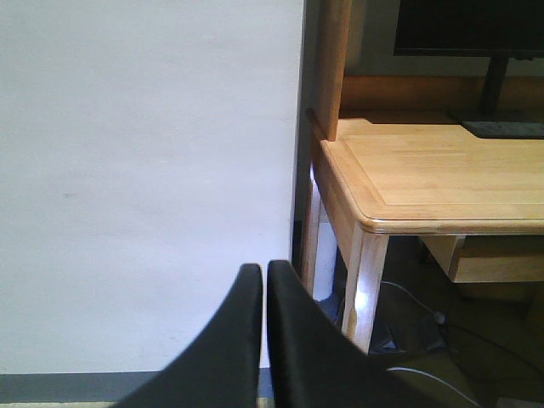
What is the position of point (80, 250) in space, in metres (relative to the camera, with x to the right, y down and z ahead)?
(-0.383, 0.133, 0.891)

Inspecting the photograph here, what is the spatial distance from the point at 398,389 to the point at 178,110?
748mm

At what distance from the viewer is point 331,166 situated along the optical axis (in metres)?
0.738

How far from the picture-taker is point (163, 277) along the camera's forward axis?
3.063ft

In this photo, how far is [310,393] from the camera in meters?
0.060

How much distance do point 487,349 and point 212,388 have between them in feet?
4.906

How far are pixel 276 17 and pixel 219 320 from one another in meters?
0.694

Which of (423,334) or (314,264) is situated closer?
(314,264)

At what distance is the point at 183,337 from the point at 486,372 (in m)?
0.879

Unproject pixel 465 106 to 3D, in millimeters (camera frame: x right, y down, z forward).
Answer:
(482, -191, 1009)

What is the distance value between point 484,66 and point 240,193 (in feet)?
2.198

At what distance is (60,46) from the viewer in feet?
2.325

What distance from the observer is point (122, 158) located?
80.5 centimetres

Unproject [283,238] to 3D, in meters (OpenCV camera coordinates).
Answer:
(0.045, 0.111, 0.906)

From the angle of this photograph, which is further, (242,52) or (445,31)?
(445,31)

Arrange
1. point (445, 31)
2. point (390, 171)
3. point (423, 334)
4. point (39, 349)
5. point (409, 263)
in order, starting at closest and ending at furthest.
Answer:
point (390, 171) < point (445, 31) < point (39, 349) < point (423, 334) < point (409, 263)

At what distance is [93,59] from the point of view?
0.721 meters

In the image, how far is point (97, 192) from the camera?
0.834m

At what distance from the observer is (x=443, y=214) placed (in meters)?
0.576

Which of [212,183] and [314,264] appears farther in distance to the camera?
[314,264]

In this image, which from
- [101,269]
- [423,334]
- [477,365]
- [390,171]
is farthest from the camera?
[423,334]

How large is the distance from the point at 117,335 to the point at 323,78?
74.8 cm

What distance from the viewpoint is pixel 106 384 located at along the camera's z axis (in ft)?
3.491
